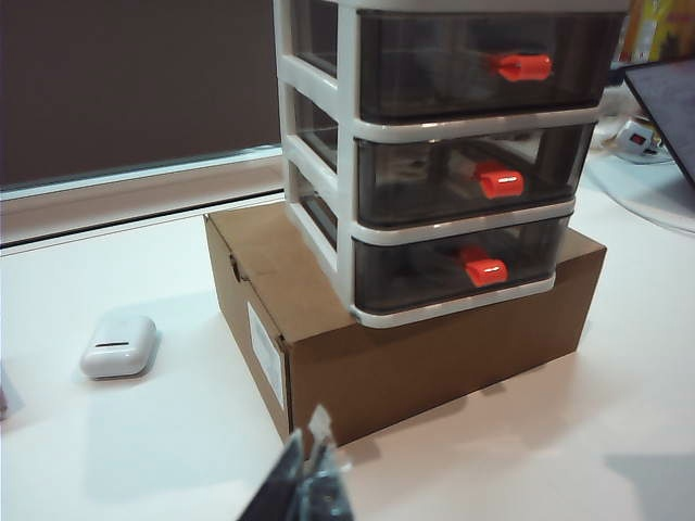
Side offset from my fingertips to the small glossy white oval case at x=119, y=350? No need to be exact. -> Left by 15 cm.
how far left-right is the drawer at x=411, y=276 relative to the hand
No need to be exact. -> Right by 4 cm.
How far to go forward till I'm level with the small glossy white oval case at x=119, y=350? No need to be exact. -> About 20 cm.
Looking down the gripper's axis, how far ahead of the tips is the drawer at x=411, y=276? No need to be exact. -> About 16 cm.
